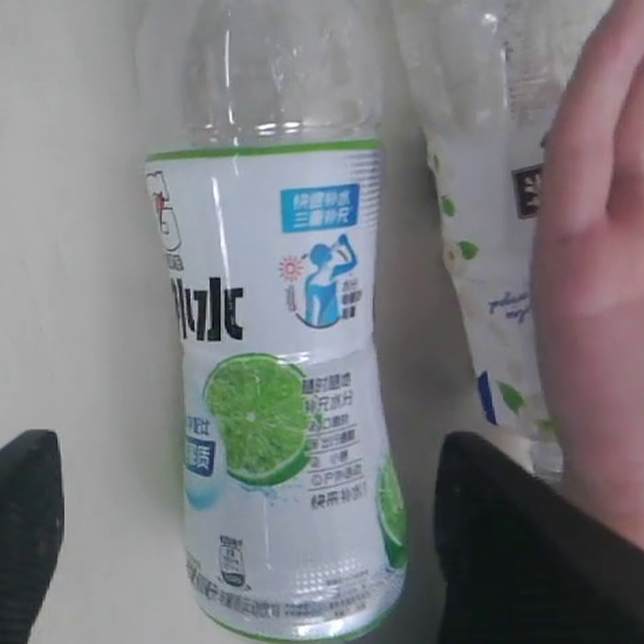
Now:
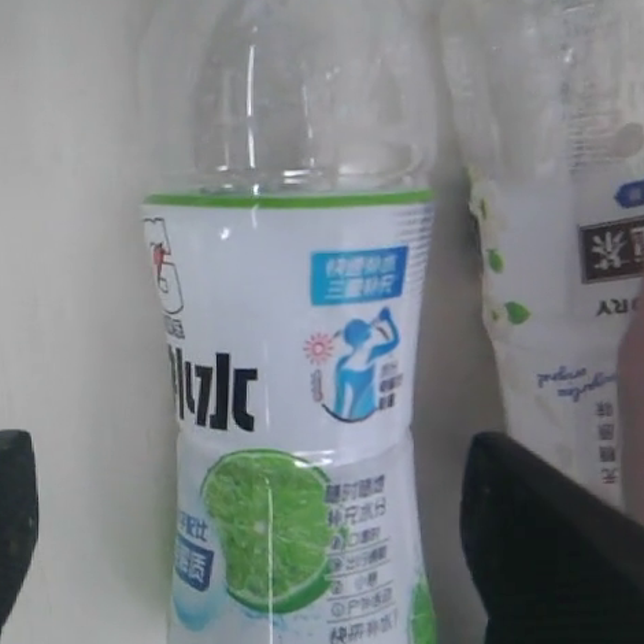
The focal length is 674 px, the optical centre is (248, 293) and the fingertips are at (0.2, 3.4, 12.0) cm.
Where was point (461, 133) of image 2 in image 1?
[414, 98]
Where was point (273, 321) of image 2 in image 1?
[253, 248]
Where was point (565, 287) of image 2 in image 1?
[504, 223]
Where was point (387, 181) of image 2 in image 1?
[340, 131]
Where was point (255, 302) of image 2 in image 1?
[238, 233]
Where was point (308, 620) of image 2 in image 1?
[293, 488]
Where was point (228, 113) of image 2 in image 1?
[210, 81]
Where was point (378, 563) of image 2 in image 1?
[349, 444]
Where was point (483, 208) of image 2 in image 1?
[436, 162]
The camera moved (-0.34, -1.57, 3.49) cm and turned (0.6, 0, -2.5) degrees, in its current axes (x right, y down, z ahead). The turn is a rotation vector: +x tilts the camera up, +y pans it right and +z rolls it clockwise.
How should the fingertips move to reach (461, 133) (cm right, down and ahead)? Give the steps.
Same point in image 1: (414, 98)
Lens distortion: small
Corrected for the turn = (414, 98) rotated by (-0.6, 0, 2.5) degrees = (422, 113)
Parallax in x = 422 - 461 = -39 px
Pixels from centre = 422 - 248 = 174 px
Depth = (focal length * move right - pixels from centre * move ahead) / parallax = (674 * (-0.34) - 174 * 3.49) / (-39) = (-229.16 - 607.26) / (-39) = -836.42 / (-39) = 21.4 cm
Right of the camera = (x - centre x) * depth / focal length = (461 - 248) * 21.4 / 674 = 6.8 cm
Down from the camera = (y - centre y) * depth / focal length = (133 - 293) * 21.4 / 674 = -5.1 cm
From the fingertips = (right, down, depth) - fingertips = (6.8, -5.1, 21.4) - (0.2, 3.4, 12.0) = (6.6, -8.5, 9.4) cm
Is that point where the fingertips would close? no
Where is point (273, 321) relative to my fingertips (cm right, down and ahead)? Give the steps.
Same point in image 1: (253, 248)
Lens distortion: small
Corrected for the turn = (253, 248) rotated by (-0.6, 0, 2.5) degrees = (255, 255)
Parallax in y = 255 - 321 = -66 px
Pixels from centre = 255 - 293 = -38 px
Depth = (focal length * move down - pixels from centre * move ahead) / parallax = (674 * (-1.57) - (-38) * 3.49) / (-66) = (-1058.18 - (-132.62)) / (-66) = -925.56 / (-66) = 14.0 cm
Right of the camera = (x - centre x) * depth / focal length = (273 - 248) * 14.0 / 674 = 0.5 cm
Down from the camera = (y - centre y) * depth / focal length = (321 - 293) * 14.0 / 674 = 0.6 cm
From the fingertips = (right, down, depth) - fingertips = (0.5, 0.6, 14.0) - (0.2, 3.4, 12.0) = (0.3, -2.8, 2.0) cm
Is that point where the fingertips would close? no
